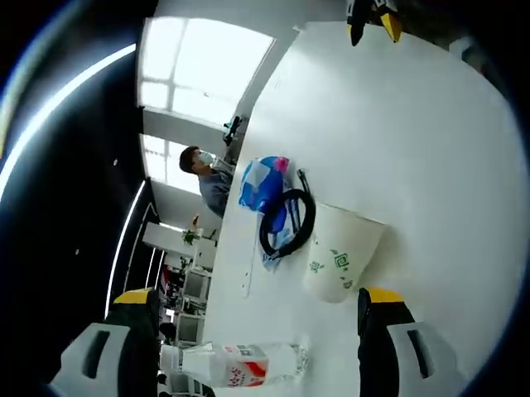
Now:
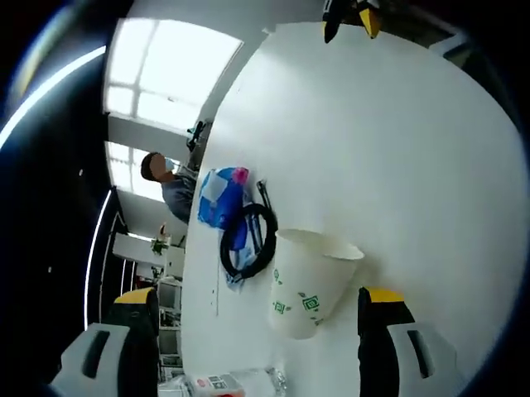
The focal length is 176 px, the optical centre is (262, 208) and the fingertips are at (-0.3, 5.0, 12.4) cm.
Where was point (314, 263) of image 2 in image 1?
[347, 222]
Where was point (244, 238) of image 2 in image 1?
[283, 220]
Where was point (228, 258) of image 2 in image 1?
[266, 239]
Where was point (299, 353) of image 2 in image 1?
[325, 326]
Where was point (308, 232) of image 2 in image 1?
[344, 208]
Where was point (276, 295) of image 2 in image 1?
[312, 256]
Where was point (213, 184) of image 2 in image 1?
[256, 171]
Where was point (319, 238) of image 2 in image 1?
[353, 213]
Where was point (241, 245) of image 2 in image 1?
[279, 227]
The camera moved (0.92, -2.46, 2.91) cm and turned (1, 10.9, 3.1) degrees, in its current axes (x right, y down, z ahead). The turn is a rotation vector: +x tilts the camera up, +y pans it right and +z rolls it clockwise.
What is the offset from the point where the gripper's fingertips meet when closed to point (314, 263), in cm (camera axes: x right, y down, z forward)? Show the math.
In image 1: (347, 222)
Lens distortion: small
Corrected for the turn = (347, 222) rotated by (-1, -10.9, -3.1) degrees = (310, 221)
Shift in y = 221 - 263 = -42 px
Pixels from centre = 221 - 208 = 13 px
Depth = (focal length · move down - pixels from centre · move ahead) / shift = (176 · (-2.46) - 13 · 2.91) / (-42) = (-432.96 - 37.83) / (-42) = -470.79 / (-42) = 11.2 cm
Right of the camera ≈ 3.5 cm
Down from the camera ≈ 3.7 cm
Offset = (right, down, depth) - fingertips = (3.5, 3.7, 11.2) - (-0.3, 5.0, 12.4) = (3.8, -1.3, -1.2) cm
Between the fingers? maybe
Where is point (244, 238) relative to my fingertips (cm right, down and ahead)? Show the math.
In image 1: (283, 220)
Lens distortion: small
Corrected for the turn = (283, 220) rotated by (-1, -10.9, -3.1) degrees = (250, 223)
Shift in y = 223 - 238 = -15 px
Pixels from centre = 223 - 208 = 15 px
Depth = (focal length · move down - pixels from centre · move ahead) / shift = (176 · (-2.46) - 15 · 2.91) / (-15) = (-432.96 - 43.65) / (-15) = -476.61 / (-15) = 31.8 cm
Right of the camera = (x - centre x) · depth / focal length = (244 - 262) · 31.8 / 176 = -3.3 cm
Down from the camera = (y - centre y) · depth / focal length = (238 - 208) · 31.8 / 176 = 5.4 cm
Offset = (right, down, depth) - fingertips = (-3.3, 5.4, 31.8) - (-0.3, 5.0, 12.4) = (-3.0, 0.4, 19.4) cm
Between the fingers? no
